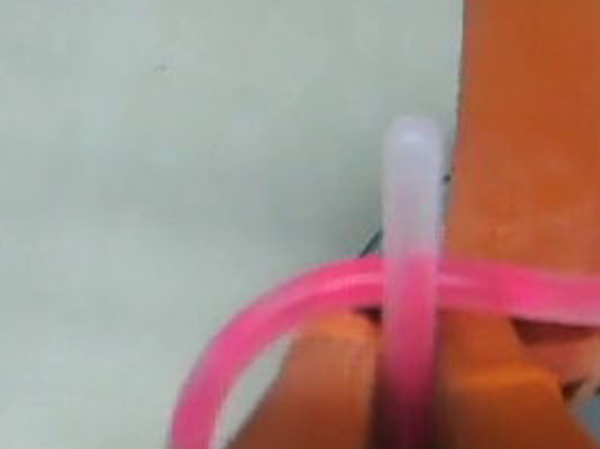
Compute the norm of the vector from the point at (408, 365) to pixel (211, 264).
0.236m

Depth-wise, pixel (218, 248) or pixel (438, 8): which comes first?
Pixel (218, 248)

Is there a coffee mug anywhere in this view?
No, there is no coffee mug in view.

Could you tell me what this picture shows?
A close-up of a bendy pink tube with a whitish rounded tip, crossing over itself near orange gripper fingers against a pale surface.

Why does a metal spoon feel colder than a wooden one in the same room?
Metal conducts heat away from your hand faster than wood does.

How far into the scene is the point at (408, 365), counting from the camera?
0.104m

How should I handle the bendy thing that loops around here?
Grip it gently and avoid kinking it.

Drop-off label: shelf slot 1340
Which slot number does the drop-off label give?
The label gives slot 1340.

Pixel (211, 264) vs pixel (287, 445): is the first one nearer the camera? Write 1 for yes and 0 for no.
0

